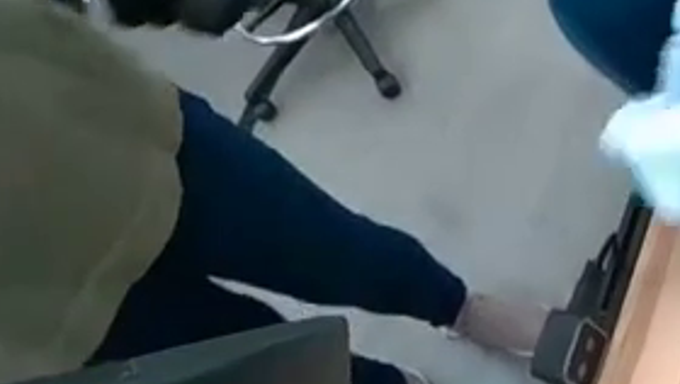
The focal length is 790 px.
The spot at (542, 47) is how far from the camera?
175 centimeters
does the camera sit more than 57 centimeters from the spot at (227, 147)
Yes
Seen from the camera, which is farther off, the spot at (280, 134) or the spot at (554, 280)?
The spot at (280, 134)
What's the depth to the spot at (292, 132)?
210 centimeters
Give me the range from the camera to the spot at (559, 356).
47 centimeters
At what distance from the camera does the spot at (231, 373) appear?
8 centimeters
